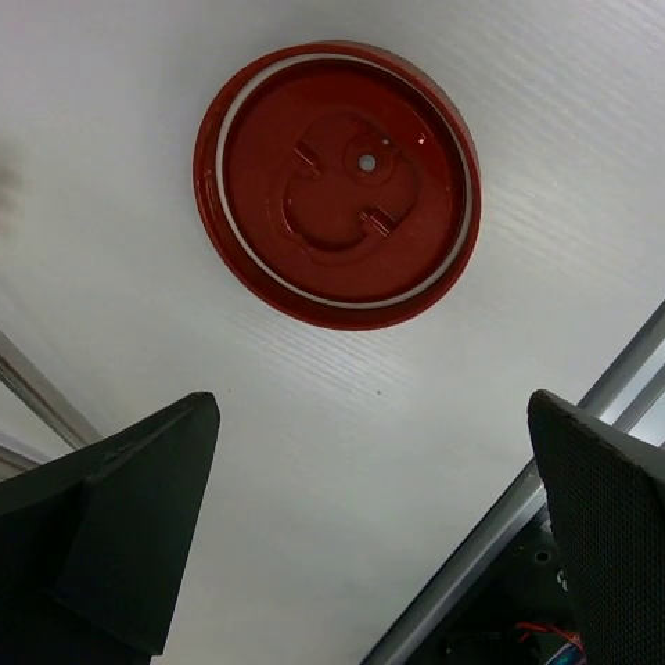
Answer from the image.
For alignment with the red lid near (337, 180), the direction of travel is left.
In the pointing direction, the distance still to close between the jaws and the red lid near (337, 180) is 11 cm.
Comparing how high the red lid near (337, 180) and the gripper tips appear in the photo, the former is higher.
